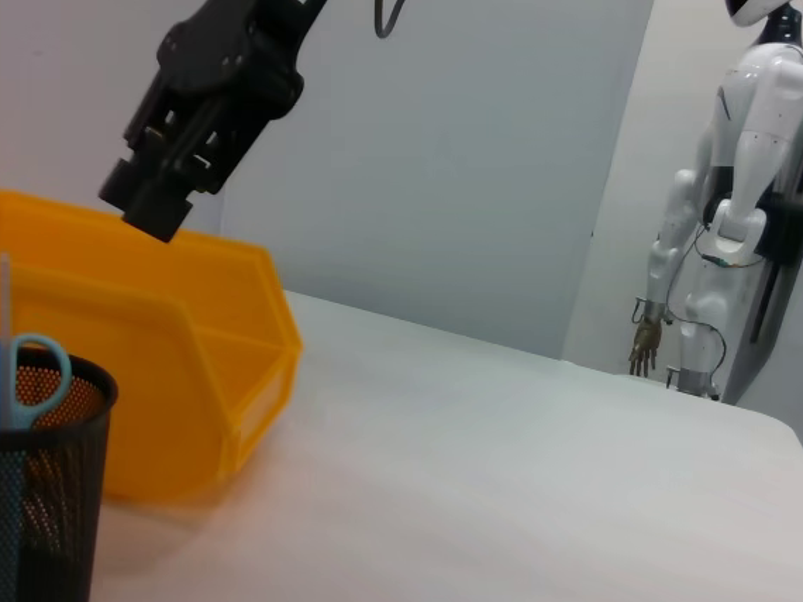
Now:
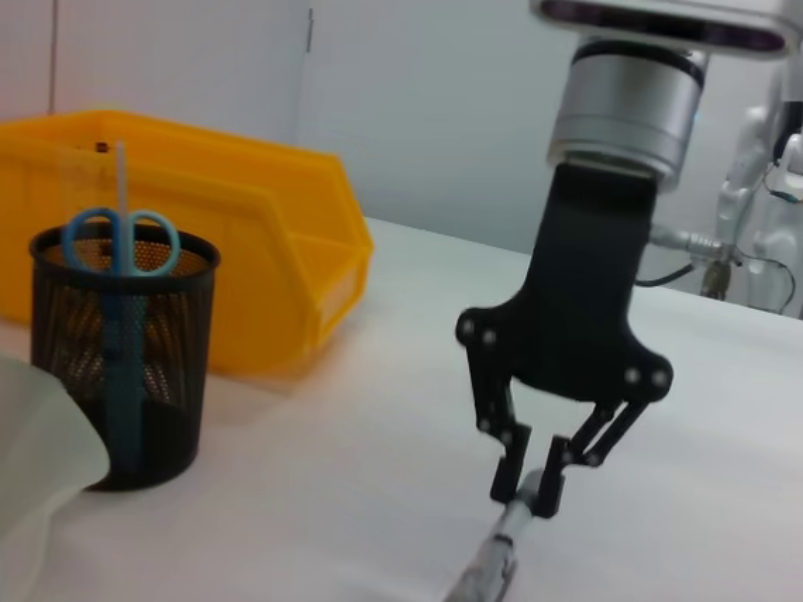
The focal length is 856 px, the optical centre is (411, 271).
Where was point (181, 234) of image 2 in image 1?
[73, 360]
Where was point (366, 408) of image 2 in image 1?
[290, 542]
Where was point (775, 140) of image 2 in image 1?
[705, 203]
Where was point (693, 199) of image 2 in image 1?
[625, 257]
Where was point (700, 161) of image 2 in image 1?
[632, 219]
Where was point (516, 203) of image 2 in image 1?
[454, 278]
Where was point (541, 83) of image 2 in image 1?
[480, 157]
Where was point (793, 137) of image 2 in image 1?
[724, 202]
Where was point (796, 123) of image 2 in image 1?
[726, 188]
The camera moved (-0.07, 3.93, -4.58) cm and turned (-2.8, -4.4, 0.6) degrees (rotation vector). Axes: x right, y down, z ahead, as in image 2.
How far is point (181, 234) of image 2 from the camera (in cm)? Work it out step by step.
In image 1: (73, 360)
Lens distortion: small
Without the rotation = (73, 360) rotated by (2.8, 4.4, -0.6) degrees = (149, 319)
Parallax in y = 319 − 234 = 85 px
Pixels from centre = 319 − 271 = 48 px
Depth = (focal length × move down − pixels from centre × move ahead) ÷ parallax = (856 × 3.93 − 48 × (-4.58)) ÷ 85 = (3364.08 − (-219.84)) ÷ 85 = 3583.92 ÷ 85 = 42.2 cm
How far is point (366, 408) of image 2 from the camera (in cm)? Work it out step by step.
In image 1: (290, 542)
Lens distortion: small
Without the rotation = (290, 542) rotated by (2.8, 4.4, -0.6) degrees = (360, 496)
Parallax in y = 496 − 408 = 88 px
Pixels from centre = 496 − 271 = 225 px
Depth = (focal length × move down − pixels from centre × move ahead) ÷ parallax = (856 × 3.93 − 225 × (-4.58)) ÷ 88 = (3364.08 − (-1030.5)) ÷ 88 = 4394.58 ÷ 88 = 49.9 cm
